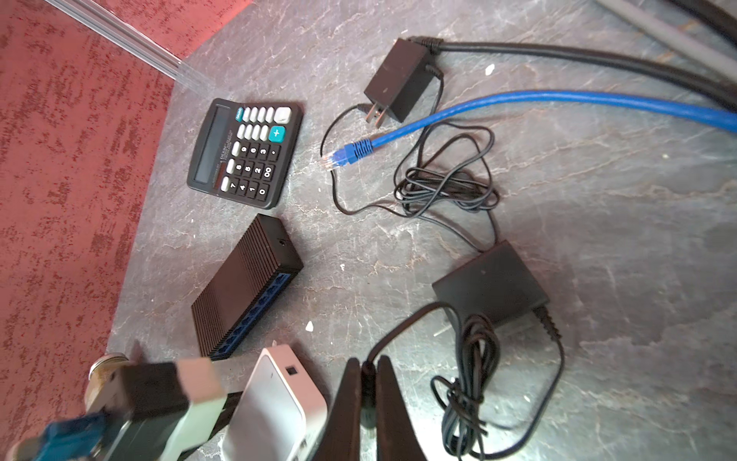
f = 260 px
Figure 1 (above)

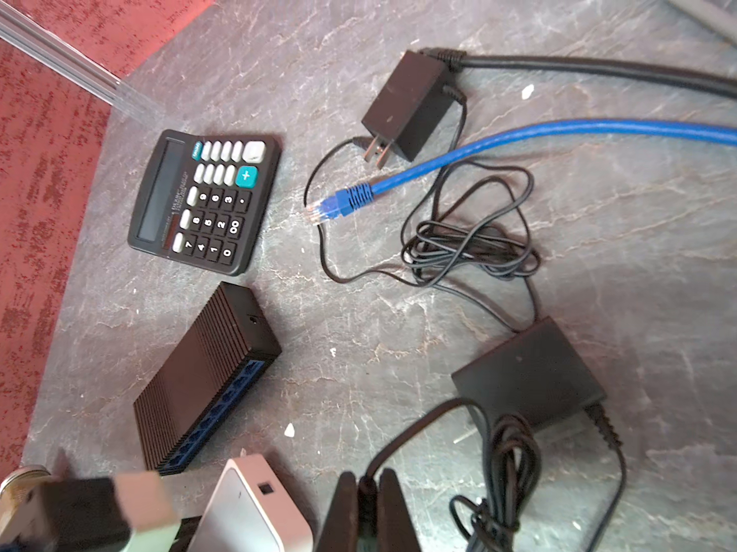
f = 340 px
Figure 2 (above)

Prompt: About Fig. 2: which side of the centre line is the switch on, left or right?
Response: left

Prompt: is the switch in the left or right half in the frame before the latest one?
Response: left

